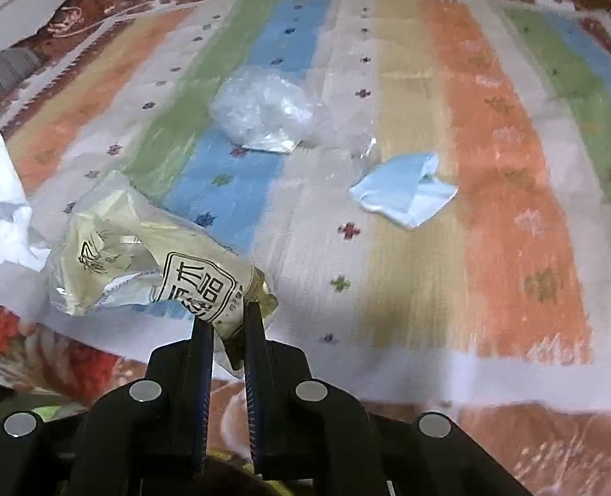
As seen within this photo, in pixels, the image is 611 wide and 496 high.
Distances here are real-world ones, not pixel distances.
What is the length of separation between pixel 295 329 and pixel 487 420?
16.5 cm

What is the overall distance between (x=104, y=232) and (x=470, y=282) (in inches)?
11.38

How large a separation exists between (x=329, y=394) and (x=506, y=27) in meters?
0.821

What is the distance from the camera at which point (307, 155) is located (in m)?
0.444

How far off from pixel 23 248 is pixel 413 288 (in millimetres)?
275

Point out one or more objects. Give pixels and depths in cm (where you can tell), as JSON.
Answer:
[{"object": "blue face mask", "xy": [405, 190], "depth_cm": 35.9}, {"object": "cream plastic food wrapper", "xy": [150, 272], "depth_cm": 11.5}, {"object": "bed", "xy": [490, 210], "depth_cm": 36.9}, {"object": "clear plastic bag", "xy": [267, 110]}]

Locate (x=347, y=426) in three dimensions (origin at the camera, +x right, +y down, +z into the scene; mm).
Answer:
(9, 34, 71)

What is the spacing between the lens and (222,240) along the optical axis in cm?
37.5

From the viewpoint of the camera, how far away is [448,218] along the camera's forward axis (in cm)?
36.2

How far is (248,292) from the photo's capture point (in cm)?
12.0

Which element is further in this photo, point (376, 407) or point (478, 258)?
point (478, 258)

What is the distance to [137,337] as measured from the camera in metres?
0.316

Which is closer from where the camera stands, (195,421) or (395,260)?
(195,421)

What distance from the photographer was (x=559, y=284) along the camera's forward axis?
312 mm

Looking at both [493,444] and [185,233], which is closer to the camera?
[185,233]

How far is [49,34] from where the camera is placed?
905 millimetres

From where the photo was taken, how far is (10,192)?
110mm

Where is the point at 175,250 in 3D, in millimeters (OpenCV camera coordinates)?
(-37, 1, 110)
